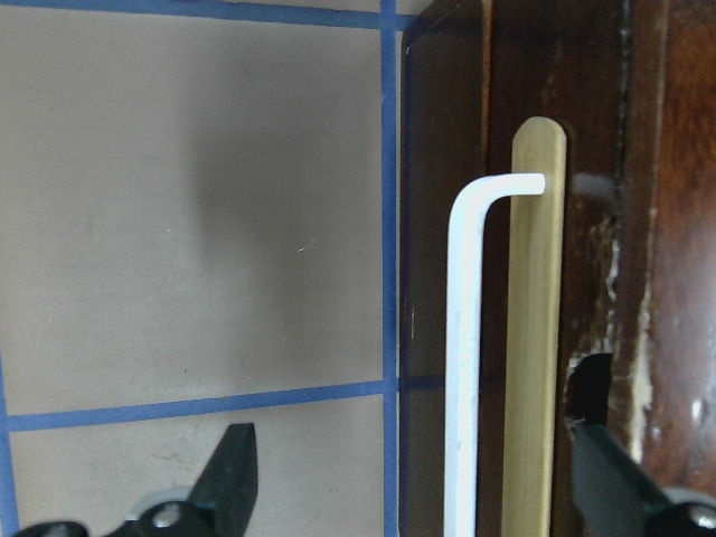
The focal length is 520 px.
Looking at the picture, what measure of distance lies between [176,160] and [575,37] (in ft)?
0.758

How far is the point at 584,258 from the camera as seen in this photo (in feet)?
0.552

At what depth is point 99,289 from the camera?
1.026 ft

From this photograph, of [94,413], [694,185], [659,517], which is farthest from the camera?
[94,413]

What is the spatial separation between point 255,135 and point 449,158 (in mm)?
124

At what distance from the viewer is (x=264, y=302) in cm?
33.8

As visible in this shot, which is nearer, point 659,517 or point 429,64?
point 659,517

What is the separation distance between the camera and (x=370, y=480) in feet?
1.230

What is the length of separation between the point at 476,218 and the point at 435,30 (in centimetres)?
14.9

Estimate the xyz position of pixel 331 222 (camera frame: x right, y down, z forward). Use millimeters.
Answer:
(-23, -29, 340)

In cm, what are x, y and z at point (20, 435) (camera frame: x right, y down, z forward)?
(-20.9, 10.2, 31.5)

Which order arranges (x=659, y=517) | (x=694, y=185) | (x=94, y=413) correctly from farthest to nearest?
(x=94, y=413) > (x=694, y=185) > (x=659, y=517)

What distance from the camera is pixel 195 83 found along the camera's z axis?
0.308m

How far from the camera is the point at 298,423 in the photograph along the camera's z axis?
356 millimetres

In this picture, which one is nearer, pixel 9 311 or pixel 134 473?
pixel 9 311

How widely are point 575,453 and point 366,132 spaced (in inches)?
9.69

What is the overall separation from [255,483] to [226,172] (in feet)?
0.722

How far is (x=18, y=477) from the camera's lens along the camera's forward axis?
1.043 feet

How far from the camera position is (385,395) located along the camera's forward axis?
14.44 inches

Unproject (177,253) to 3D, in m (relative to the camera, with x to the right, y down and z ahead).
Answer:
(-0.116, -0.009, 0.320)

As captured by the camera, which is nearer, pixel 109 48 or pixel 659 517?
pixel 659 517

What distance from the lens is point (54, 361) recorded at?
31.3cm

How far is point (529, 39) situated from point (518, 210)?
0.063 m
